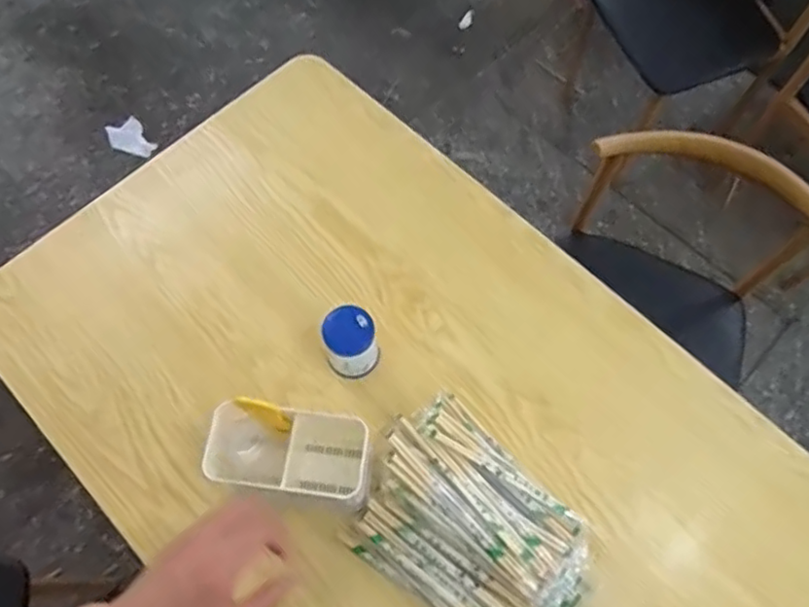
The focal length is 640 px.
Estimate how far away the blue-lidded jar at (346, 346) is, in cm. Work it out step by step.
Endpoints: (350, 304), (351, 379)
Physical size ≈ 8.3 cm
Size in the image = √((351 - 350)² + (379 - 304)²) = 75 px
Distance = focal length × physical size / size in the image = 640 × 8.3 / 75 = 70.8 cm
